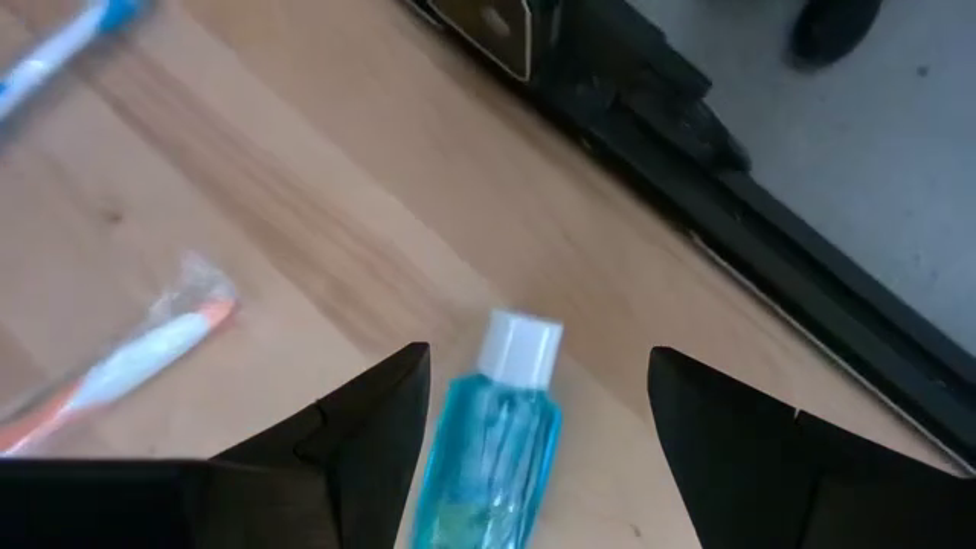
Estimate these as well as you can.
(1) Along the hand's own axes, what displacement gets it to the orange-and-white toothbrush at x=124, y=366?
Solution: Left 5.5 inches, down 1.3 inches, forward 2.1 inches
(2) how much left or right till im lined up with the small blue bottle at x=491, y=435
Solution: Left 0.4 inches
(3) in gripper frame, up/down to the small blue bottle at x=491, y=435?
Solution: Down 1.3 inches
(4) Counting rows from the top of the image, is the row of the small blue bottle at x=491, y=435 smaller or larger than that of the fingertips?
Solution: Larger
